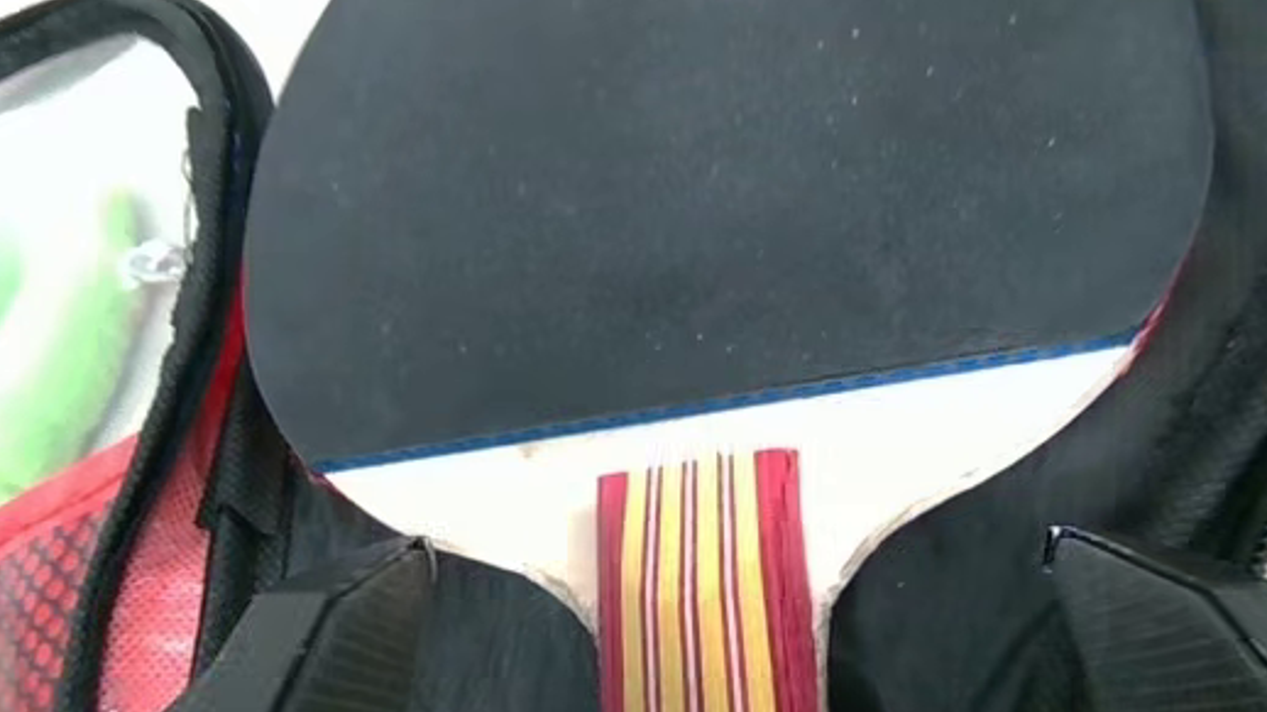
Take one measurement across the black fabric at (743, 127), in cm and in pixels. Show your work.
Physical size ≈ 14.9 cm
Edge pixels: (256, 198), (1202, 61)
Apparent size = sqrt((1202 - 256)^2 + (198 - 61)^2) = 956 px
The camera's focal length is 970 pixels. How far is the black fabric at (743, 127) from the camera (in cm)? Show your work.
Depth = focal length * physical size / apparent size = 970 * 14.9 / 956 = 15.1 cm
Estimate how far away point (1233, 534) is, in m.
0.114
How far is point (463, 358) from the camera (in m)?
0.148
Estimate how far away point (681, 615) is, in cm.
11.9
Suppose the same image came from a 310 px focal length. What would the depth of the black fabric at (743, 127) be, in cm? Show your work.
Depth = focal length * physical size / apparent size = 310 * 14.9 / 956 = 4.8 cm
